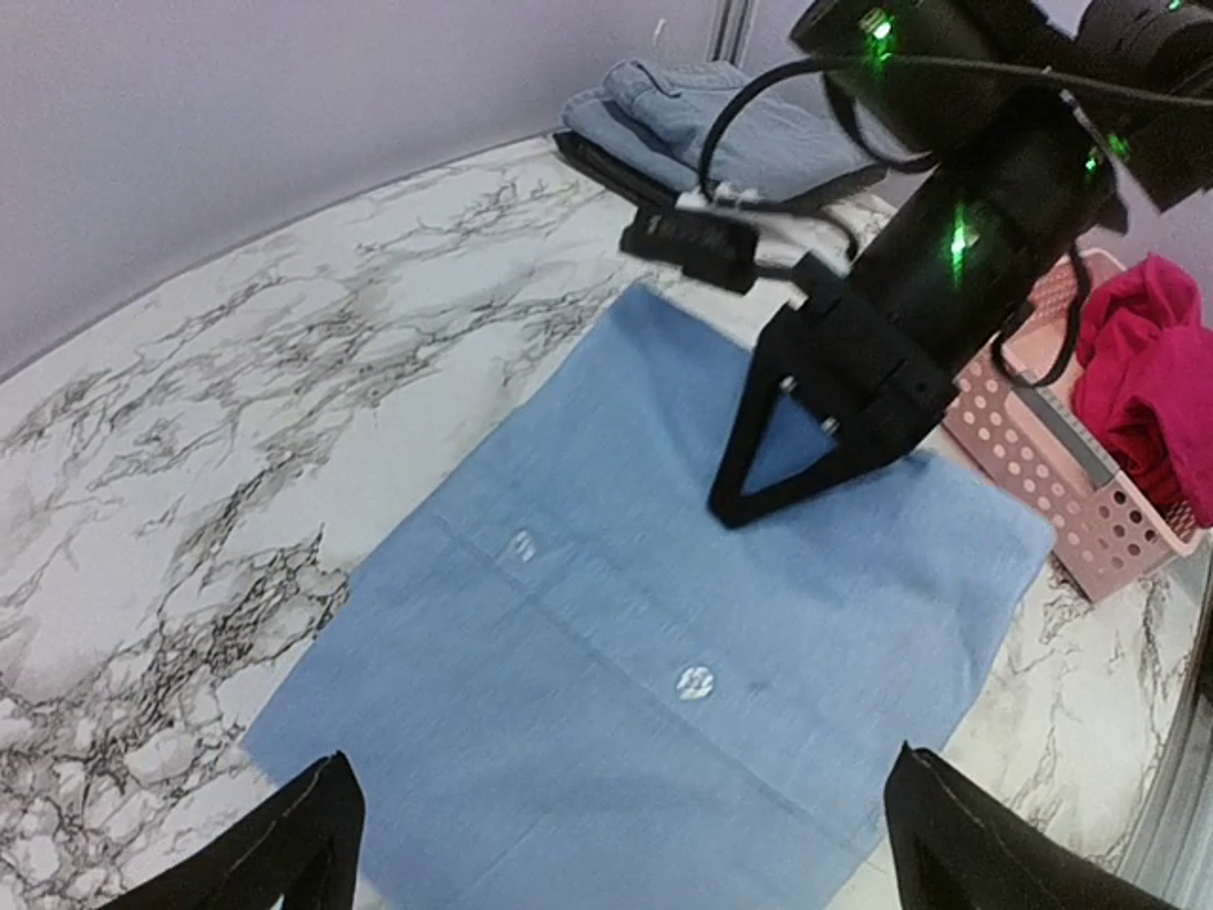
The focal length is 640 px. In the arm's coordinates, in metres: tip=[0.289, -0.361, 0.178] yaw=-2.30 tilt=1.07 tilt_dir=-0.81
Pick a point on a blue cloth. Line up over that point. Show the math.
Blue cloth: pixel (524, 709)
Going straight down, the gripper lands at: (569, 845)
Offset right in the picture ≈ -0.019 m
Offset up in the picture ≈ 0.056 m
Picture right, in the arm's axes = (cos(yaw), sin(yaw)) = (cos(-2.30), sin(-2.30)) = (-0.666, -0.746)
Picture up, in the arm's axes = (-sin(yaw), cos(yaw)) = (0.746, -0.666)
Move = offset right · picture right + offset up · picture up = -0.019 · (-0.666, -0.746) + 0.056 · (0.746, -0.666) = (0.054, -0.023) m
Target = tip + move = (0.289, -0.361) + (0.054, -0.023) = (0.343, -0.384) m
Distance to move = √(0.054² + (-0.023)²) = 0.059 m
Lined up before the move (within 0.02 m)? 0.059 ≥ 0.02, so no
